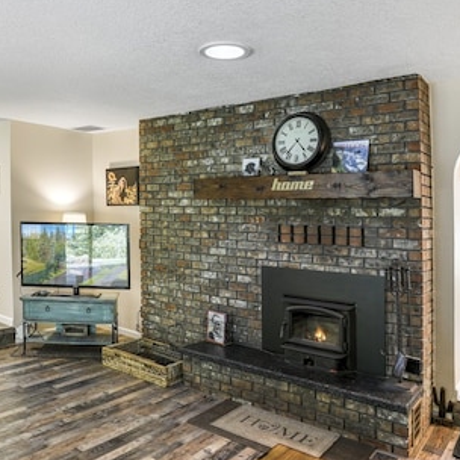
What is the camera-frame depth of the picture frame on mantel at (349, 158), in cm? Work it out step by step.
Edge pixels: (332, 155), (369, 155)
True span parallel to the image plane ≈ 26.6 cm
Apparent span = 369 − 332 = 37 px
Focal length ≈ 470 px
Depth = focal length × true span ÷ apparent span = 470 × 26.6 ÷ 37 = 337.9 cm
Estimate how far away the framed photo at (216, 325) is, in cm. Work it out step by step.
Edge pixels: (217, 311), (215, 344)
True span parallel to the image plane ≈ 28.7 cm
Apparent span = √((217 − 215)² + (344 − 311)²) = 33 px
Depth = focal length × true span ÷ apparent span = 470 × 28.7 ÷ 33 = 408.8 cm
